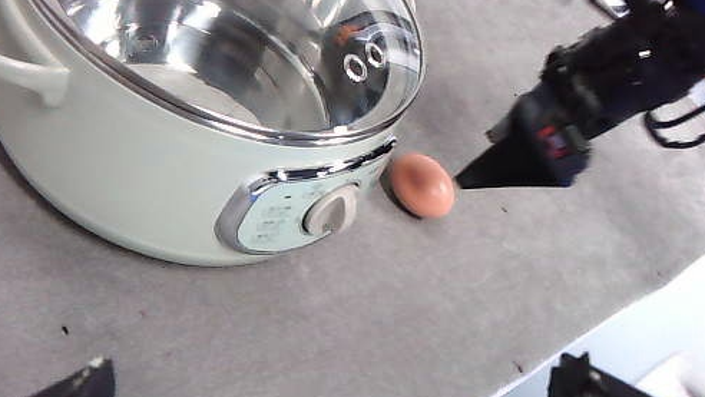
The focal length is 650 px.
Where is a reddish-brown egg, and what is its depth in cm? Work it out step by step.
Pixel: (421, 185)
Edge pixels: (397, 161), (447, 211)
Size in the image = √((447 − 397)² + (211 − 161)²) = 71 px
True size ≈ 5.8 cm
Depth = focal length × true size / size in the image = 650 × 5.8 / 71 = 53.1 cm
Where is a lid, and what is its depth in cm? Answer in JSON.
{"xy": [260, 25], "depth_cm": 47.4}
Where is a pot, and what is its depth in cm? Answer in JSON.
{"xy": [202, 68], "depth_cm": 48.9}
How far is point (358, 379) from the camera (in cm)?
42.1
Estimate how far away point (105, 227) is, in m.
0.362
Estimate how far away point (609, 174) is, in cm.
70.9
